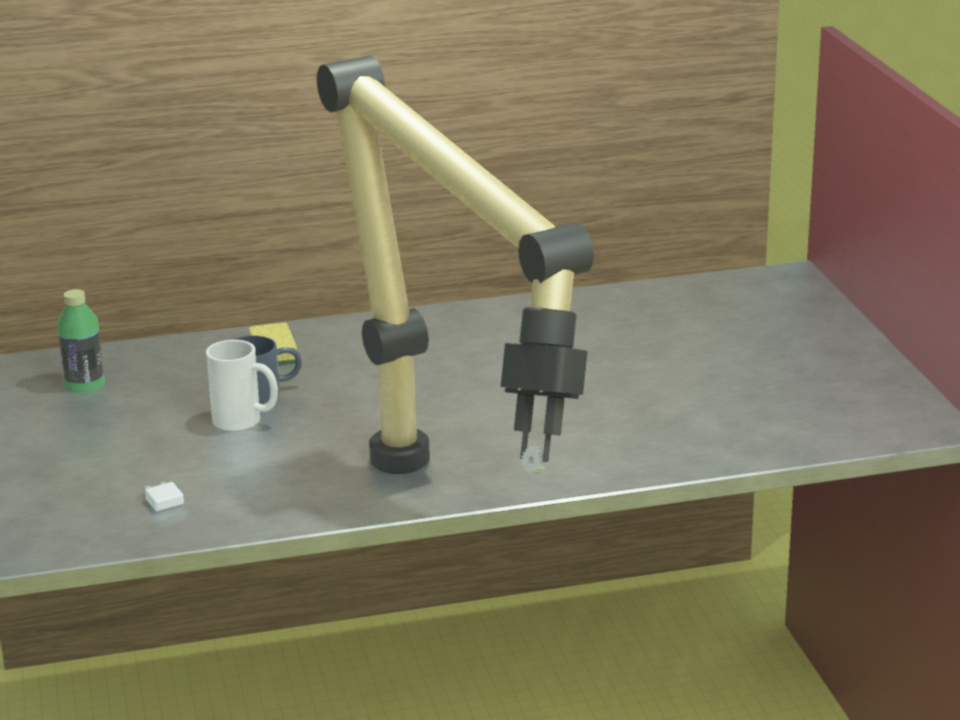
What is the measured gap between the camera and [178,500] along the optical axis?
2699 millimetres

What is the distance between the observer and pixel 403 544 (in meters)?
3.751

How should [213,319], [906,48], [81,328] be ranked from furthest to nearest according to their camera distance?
[906,48]
[213,319]
[81,328]

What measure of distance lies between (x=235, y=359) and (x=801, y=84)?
401.9 cm

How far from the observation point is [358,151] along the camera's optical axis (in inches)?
104.16

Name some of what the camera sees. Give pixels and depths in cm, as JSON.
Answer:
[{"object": "mug", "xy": [236, 385], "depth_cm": 286.4}, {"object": "gear", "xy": [533, 460], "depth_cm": 245.4}]

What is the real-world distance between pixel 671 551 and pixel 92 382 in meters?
1.354

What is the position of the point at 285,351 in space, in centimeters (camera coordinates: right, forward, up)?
(-29.0, 297.7, 1.3)

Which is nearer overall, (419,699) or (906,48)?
(419,699)

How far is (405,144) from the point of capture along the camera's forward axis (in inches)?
101.06

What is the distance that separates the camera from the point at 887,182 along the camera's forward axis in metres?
3.059

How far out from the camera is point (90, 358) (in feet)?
9.820

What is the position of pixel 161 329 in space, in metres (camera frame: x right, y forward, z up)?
(-0.549, 3.445, 0.053)

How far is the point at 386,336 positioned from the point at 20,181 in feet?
2.956

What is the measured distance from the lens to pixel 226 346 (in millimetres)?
2907

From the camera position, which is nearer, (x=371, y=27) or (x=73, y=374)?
(x=73, y=374)

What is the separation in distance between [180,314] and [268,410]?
0.605 meters

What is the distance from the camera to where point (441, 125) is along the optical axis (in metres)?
3.406
